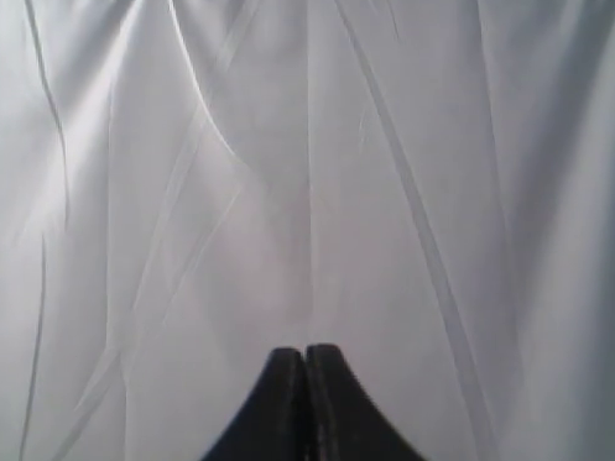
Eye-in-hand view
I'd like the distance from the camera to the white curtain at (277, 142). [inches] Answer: 30.4 inches.
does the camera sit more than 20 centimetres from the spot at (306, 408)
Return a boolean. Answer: False
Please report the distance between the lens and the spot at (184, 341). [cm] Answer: 75.8 centimetres.
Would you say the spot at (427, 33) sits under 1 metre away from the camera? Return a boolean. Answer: True
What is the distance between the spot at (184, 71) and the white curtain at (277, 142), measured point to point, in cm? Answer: 15.9 centimetres.
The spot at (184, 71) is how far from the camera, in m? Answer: 0.798 metres.
